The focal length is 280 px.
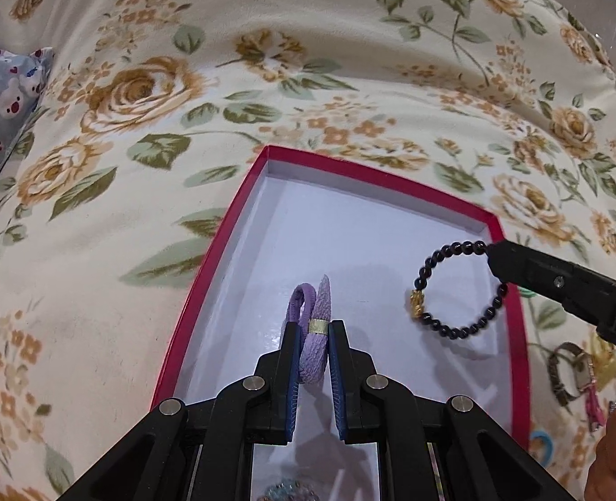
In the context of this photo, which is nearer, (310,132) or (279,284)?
(279,284)

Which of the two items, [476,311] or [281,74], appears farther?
[281,74]

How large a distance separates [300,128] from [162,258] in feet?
0.664

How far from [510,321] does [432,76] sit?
0.396m

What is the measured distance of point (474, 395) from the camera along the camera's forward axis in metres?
0.142

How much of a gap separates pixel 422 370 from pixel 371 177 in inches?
5.83

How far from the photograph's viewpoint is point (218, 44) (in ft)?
0.926

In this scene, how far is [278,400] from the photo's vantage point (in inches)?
2.84

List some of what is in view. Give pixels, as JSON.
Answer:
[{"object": "wristwatch", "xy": [572, 372]}, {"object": "lilac hair tie", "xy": [317, 352]}]

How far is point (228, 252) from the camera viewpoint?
0.169 m

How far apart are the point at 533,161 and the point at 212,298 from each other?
0.508m

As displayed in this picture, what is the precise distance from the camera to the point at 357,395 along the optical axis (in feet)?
0.237

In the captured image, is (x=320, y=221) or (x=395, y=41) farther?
(x=395, y=41)

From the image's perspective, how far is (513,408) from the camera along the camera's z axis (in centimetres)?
12.4

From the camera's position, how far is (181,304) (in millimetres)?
155

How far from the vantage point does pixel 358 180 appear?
215mm

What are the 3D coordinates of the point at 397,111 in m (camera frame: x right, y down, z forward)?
(0.118, -0.186, 0.321)

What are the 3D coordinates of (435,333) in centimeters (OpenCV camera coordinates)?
(8.5, 5.5, 16.5)
